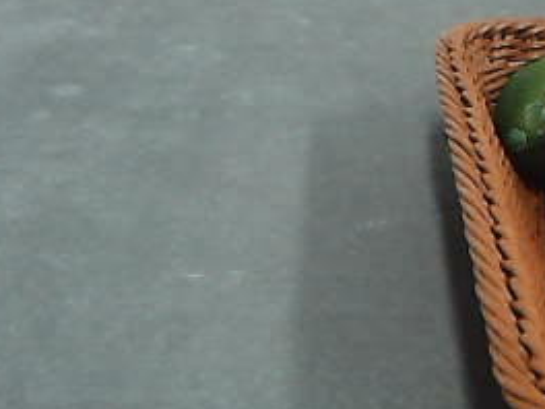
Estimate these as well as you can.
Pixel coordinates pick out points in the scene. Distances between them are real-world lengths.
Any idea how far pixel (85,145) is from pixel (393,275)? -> That's roughly 7.3 inches.
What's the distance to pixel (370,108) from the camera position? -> Depth: 20.1 inches.
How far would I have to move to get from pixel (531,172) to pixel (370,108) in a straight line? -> They're about 5.6 inches apart.
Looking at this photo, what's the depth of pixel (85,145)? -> Looks like 18.8 inches.
